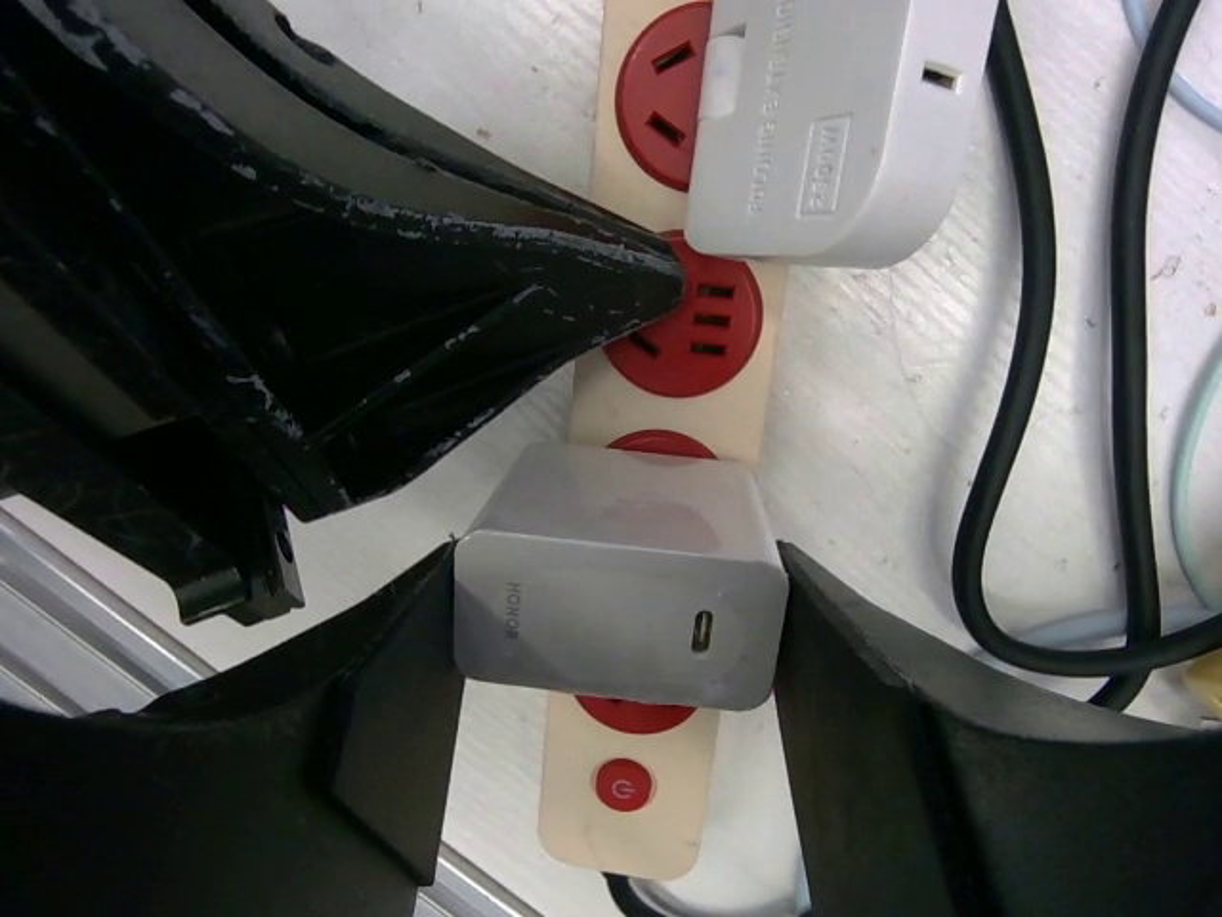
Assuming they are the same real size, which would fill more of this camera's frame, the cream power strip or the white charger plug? the white charger plug
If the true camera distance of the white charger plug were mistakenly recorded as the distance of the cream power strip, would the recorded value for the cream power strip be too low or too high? too low
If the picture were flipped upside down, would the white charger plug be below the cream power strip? yes
